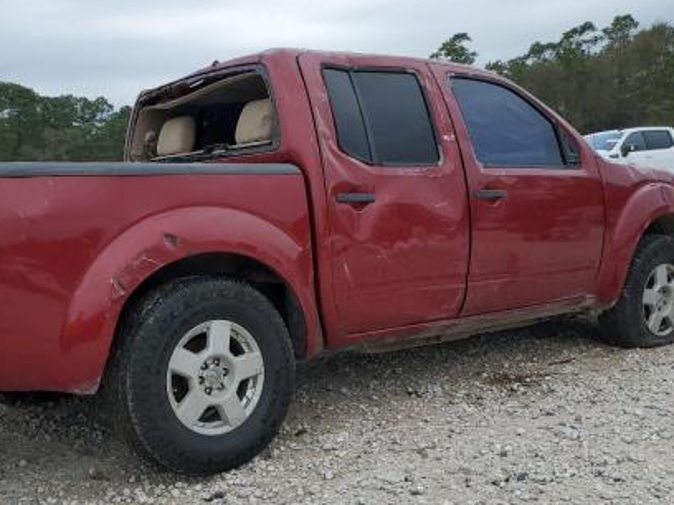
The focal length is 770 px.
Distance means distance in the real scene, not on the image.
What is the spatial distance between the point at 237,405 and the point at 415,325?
1.14 m

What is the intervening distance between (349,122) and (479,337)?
2343mm

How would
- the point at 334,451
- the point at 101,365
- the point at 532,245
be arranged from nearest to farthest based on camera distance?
the point at 101,365
the point at 334,451
the point at 532,245

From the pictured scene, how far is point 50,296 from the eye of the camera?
2.77 metres

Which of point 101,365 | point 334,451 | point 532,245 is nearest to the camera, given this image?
point 101,365

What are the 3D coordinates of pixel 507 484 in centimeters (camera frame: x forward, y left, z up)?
(313, -69, -94)

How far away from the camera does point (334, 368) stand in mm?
4777

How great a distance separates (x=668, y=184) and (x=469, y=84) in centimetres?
181

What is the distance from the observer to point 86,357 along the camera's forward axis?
2.84 meters

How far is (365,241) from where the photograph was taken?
11.9ft

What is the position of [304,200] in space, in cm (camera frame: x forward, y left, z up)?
(344, 15, 23)

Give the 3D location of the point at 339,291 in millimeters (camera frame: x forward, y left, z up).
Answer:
(3563, -9, -180)

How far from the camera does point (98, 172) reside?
2.87 metres

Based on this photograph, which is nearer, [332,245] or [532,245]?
[332,245]

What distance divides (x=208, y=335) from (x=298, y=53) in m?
1.48

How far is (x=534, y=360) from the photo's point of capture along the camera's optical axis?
4.96 meters

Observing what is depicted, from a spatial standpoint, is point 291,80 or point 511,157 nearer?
point 291,80

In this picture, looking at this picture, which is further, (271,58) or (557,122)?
(557,122)

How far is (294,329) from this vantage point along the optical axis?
3501mm

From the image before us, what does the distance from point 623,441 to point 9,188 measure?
284cm

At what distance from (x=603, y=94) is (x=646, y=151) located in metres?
45.4

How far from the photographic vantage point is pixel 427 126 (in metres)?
4.05

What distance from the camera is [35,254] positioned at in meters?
2.72
